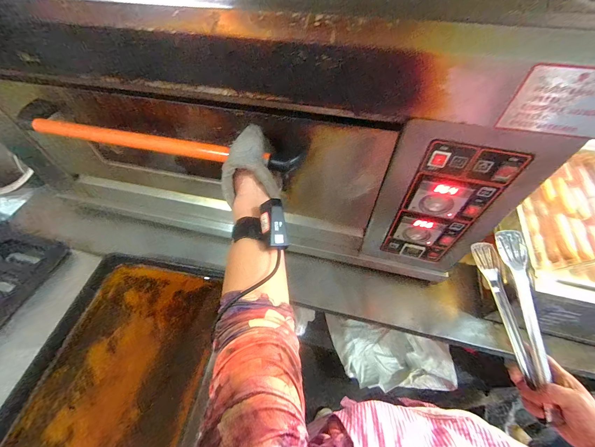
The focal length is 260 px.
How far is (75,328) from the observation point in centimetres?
69.3

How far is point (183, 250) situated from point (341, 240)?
0.657 meters

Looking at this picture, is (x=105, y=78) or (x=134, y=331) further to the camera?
(x=134, y=331)

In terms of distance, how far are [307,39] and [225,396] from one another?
1.358 feet

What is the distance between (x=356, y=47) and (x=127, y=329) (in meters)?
0.809

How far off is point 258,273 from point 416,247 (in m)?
0.468

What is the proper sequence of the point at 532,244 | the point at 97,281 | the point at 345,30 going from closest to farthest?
the point at 345,30 → the point at 532,244 → the point at 97,281

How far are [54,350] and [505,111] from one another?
3.447 ft

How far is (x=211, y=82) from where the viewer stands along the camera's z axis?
42.1 centimetres

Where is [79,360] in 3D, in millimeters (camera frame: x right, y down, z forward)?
(-542, 340, 651)

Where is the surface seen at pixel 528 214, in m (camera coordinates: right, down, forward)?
(0.606, -0.023, 0.686)

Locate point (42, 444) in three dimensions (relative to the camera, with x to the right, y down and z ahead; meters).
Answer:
(-0.537, 0.466, 0.552)

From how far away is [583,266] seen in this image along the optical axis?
0.601 m

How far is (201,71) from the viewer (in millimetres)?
411

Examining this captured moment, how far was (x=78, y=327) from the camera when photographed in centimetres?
69.6

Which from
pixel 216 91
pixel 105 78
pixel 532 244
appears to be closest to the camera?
pixel 216 91

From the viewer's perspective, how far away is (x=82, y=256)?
0.848m

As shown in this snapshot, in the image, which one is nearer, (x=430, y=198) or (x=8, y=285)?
(x=430, y=198)

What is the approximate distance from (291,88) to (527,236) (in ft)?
2.163

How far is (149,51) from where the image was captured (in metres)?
0.407

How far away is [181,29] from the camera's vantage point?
0.371 m

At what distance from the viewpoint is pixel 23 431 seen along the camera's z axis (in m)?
0.568
